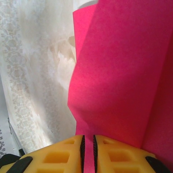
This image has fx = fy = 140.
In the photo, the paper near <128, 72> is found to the right of the gripper.
